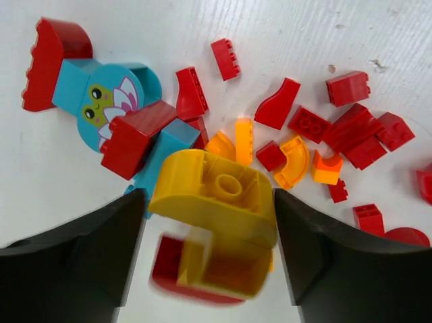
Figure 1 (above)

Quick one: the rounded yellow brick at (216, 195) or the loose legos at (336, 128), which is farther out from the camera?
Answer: The more distant is the loose legos.
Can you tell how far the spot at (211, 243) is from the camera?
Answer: Approximately 119 mm.
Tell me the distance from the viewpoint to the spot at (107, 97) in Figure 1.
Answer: Close to 167 mm.
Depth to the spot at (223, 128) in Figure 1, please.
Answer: It's about 195 mm away.
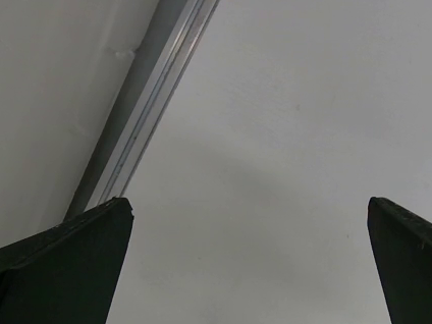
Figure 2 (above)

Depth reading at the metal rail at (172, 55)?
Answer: Its depth is about 378 mm.
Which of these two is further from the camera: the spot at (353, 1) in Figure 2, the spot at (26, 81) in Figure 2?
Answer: The spot at (26, 81) in Figure 2, it's more distant.
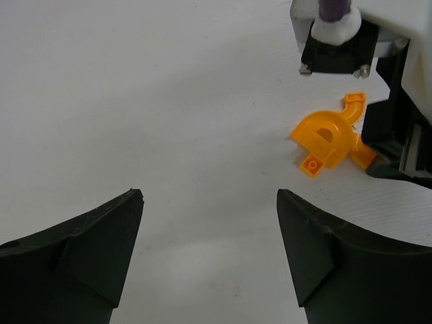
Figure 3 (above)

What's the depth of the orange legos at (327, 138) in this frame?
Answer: Close to 228 mm.
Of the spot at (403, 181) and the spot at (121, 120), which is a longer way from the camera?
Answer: It's the spot at (121, 120).
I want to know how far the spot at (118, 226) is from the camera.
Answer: Estimated at 116 mm.
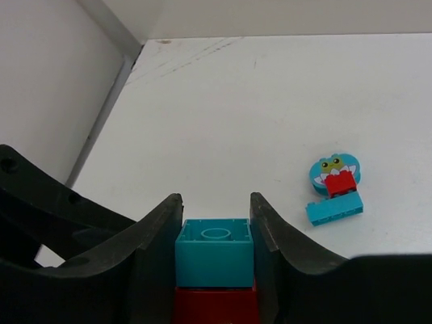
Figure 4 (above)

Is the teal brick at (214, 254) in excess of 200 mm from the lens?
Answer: no
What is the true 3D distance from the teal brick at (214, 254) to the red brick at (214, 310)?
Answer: Roughly 19 mm in a straight line.
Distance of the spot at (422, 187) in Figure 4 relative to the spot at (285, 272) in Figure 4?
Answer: It's about 392 mm.
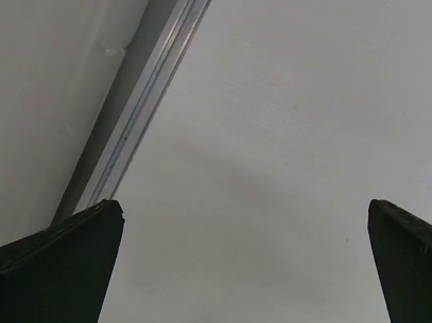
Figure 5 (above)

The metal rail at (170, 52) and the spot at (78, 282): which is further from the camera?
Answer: The metal rail at (170, 52), it's more distant.
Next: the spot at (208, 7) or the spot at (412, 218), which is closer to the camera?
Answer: That's the spot at (412, 218).
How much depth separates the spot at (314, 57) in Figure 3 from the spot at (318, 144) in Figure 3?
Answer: Around 127 mm deeper.
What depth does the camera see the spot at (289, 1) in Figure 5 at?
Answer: It's roughly 304 mm from the lens.
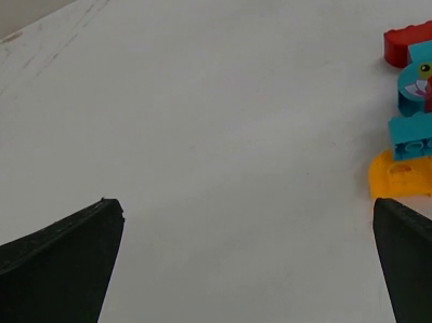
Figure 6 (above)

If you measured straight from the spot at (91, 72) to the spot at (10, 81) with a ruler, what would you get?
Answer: Looks like 117 mm.
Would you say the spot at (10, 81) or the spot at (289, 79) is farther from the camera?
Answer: It would be the spot at (10, 81).
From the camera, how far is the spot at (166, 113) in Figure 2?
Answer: The depth is 341 mm.
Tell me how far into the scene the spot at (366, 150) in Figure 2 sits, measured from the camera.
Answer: It's roughly 269 mm from the lens.
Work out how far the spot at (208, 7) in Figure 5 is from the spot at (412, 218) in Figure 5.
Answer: 266 mm
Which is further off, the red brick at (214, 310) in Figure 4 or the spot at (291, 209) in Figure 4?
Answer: It would be the spot at (291, 209) in Figure 4.
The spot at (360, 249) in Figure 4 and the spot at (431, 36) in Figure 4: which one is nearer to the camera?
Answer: The spot at (360, 249) in Figure 4, by the look of it.
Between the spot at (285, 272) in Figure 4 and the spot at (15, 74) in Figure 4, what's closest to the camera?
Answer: The spot at (285, 272) in Figure 4 is the nearer one.
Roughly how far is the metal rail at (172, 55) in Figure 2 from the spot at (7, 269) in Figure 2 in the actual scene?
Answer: Somewhere around 315 mm.
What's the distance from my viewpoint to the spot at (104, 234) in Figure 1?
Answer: Maybe 98 mm.
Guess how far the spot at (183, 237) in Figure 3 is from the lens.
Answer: It's roughly 245 mm from the lens.
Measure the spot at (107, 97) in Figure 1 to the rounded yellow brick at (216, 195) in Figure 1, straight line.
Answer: Approximately 102 mm.
